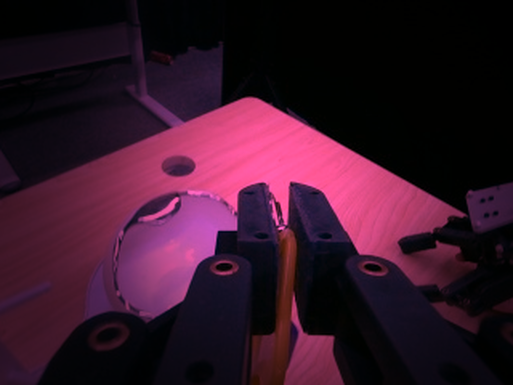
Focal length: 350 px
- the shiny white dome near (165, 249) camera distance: 34.9 centimeters.
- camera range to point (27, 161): 138.7 centimeters.
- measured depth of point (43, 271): 35.9 centimeters.
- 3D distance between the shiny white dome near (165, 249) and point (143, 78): 162.5 centimeters.
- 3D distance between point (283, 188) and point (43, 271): 31.5 centimeters.
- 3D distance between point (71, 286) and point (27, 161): 129.5 centimeters.
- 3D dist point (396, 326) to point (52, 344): 35.0 centimeters.
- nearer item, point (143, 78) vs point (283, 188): Point (283, 188).
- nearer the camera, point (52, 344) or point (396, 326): Point (396, 326).
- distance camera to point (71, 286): 35.2 centimeters.
